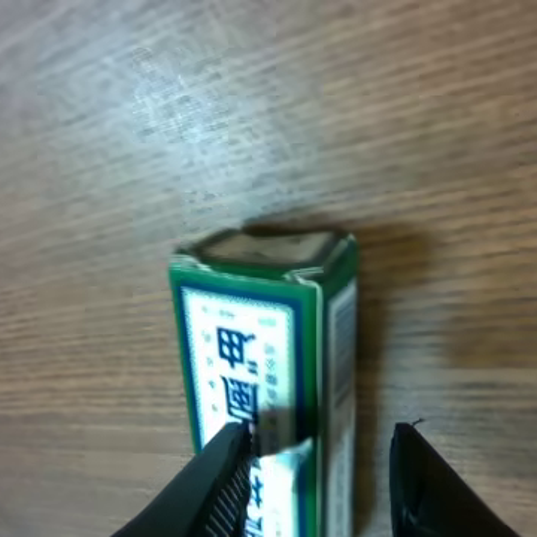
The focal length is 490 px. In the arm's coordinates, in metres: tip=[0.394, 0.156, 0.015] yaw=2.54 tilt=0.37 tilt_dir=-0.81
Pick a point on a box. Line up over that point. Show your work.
Box: pixel (261, 284)
Going straight down, the gripper lands at: (318, 444)
Offset right in the image ≈ -0.010 m
Offset up in the image ≈ 0.033 m
Image right, in the arm's axes = (cos(yaw), sin(yaw)) = (cos(2.54), sin(2.54)) = (-0.824, 0.566)
Image up, in the arm's axes = (-sin(yaw), cos(yaw)) = (-0.566, -0.824)
Move = offset right × image right + offset up × image up = -0.010 × (-0.824, 0.566) + 0.033 × (-0.566, -0.824) = (-0.010, -0.033) m
New position = tip + move = (0.394, 0.156) + (-0.010, -0.033) = (0.384, 0.123) m
Length of the move = √((-0.010)² + (-0.033)²) = 0.034 m
Lined up already (within 0.02 m)? 0.034 ≥ 0.02, so no
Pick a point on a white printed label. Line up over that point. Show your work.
White printed label: pixel (239, 327)
Going straight down, the gripper lands at: (318, 444)
Offset right in the image ≈ -0.016 m
Offset up in the image ≈ 0.023 m
Image right, in the arm's axes = (cos(yaw), sin(yaw)) = (cos(2.54), sin(2.54)) = (-0.824, 0.566)
Image up, in the arm's axes = (-sin(yaw), cos(yaw)) = (-0.566, -0.824)
Move = offset right × image right + offset up × image up = -0.016 × (-0.824, 0.566) + 0.023 × (-0.566, -0.824) = (0.000, -0.028) m
New position = tip + move = (0.394, 0.156) + (0.000, -0.028) = (0.394, 0.128) m
Length of the move = √(0.000² + (-0.028)²) = 0.028 m
Lined up already (within 0.02 m)? 0.028 ≥ 0.02, so no
